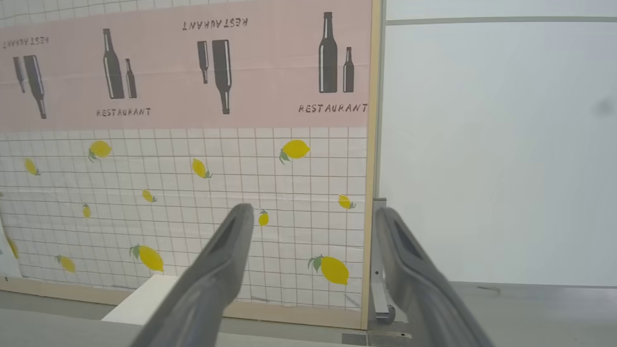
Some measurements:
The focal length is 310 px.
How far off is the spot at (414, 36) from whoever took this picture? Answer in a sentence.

From the lens, the spot at (414, 36) is about 86.8 cm away.

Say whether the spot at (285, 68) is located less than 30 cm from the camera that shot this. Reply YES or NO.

NO

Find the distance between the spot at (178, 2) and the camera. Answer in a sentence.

The camera sees the spot at (178, 2) at a depth of 77.1 cm.

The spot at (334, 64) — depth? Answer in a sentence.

The camera's distance to the spot at (334, 64) comes out to 75.5 cm.

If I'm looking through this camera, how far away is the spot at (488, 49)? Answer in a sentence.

The scene depth at the spot at (488, 49) is 85.0 cm.

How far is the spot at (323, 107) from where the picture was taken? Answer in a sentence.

In this image, the depth of the spot at (323, 107) is roughly 78.0 cm.

